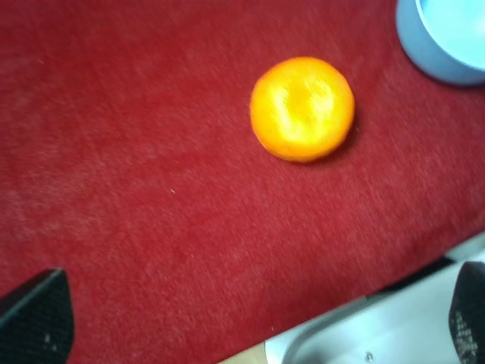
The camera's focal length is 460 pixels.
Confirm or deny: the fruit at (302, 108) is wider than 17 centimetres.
No

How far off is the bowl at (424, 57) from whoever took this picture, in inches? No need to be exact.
Depth: 14 inches.

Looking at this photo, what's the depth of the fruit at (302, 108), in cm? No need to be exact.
Depth: 31 centimetres.

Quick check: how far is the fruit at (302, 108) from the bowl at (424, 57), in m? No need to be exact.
Just about 0.11 metres.

